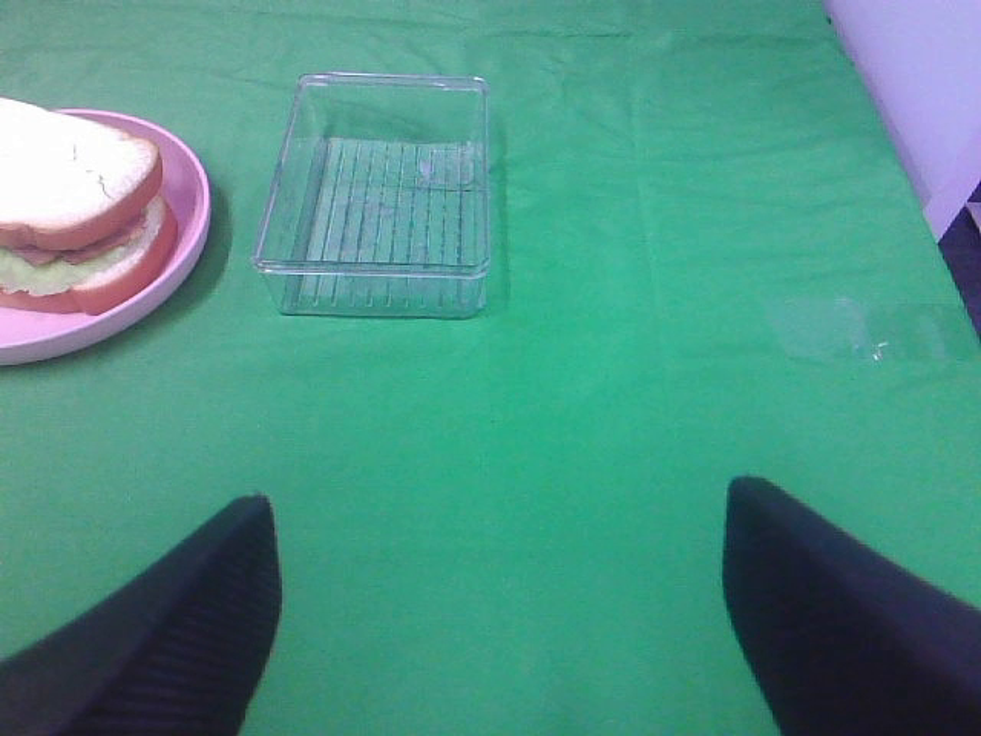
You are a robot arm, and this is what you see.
<question>Is the orange crust at (97, 299) on the left or right of the gripper as seen in the photo?</question>
<answer>left</answer>
<question>In the direction the gripper is pointing, how far off is the orange crust at (97, 299), in cm? No need to be exact.</question>
<answer>about 32cm</answer>
